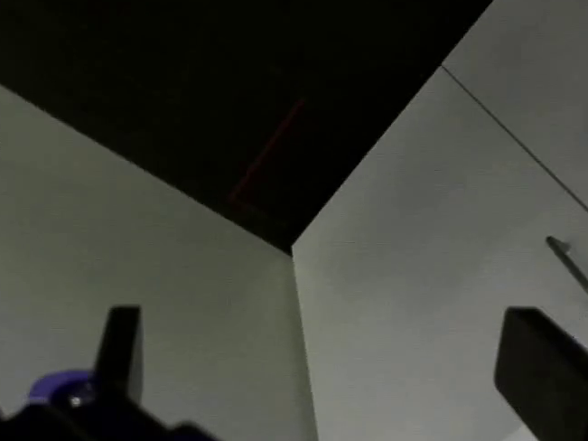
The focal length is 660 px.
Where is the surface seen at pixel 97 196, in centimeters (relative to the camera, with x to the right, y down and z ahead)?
(-31.9, -4.0, 104.4)

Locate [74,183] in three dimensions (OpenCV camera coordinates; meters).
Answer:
(-0.352, -0.060, 1.031)

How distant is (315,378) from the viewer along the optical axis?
934 mm

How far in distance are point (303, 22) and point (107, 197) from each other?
1.726 ft

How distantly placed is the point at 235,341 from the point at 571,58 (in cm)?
56.1

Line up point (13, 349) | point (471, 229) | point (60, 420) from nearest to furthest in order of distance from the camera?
point (60, 420) < point (13, 349) < point (471, 229)

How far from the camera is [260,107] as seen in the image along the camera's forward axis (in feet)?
4.553

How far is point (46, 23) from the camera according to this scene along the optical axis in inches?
51.21

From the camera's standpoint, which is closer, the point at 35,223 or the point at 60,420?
the point at 60,420

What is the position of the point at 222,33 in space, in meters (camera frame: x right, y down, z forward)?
(-0.142, -0.365, 1.312)

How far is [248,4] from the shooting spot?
1290 mm

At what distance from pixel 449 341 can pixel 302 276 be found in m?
0.432

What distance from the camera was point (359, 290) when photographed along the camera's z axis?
965 mm

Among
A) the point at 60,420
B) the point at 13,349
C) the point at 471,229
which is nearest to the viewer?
the point at 60,420

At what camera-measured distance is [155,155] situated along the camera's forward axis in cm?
143.0

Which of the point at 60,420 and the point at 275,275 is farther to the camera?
the point at 275,275

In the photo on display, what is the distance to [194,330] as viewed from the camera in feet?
3.033

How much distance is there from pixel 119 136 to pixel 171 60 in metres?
0.205

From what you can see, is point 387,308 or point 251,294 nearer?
point 387,308

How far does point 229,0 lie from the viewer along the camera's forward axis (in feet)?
4.220

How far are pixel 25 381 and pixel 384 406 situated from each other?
40.6cm

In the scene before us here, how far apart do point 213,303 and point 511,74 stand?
523mm

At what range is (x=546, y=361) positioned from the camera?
0.146 metres
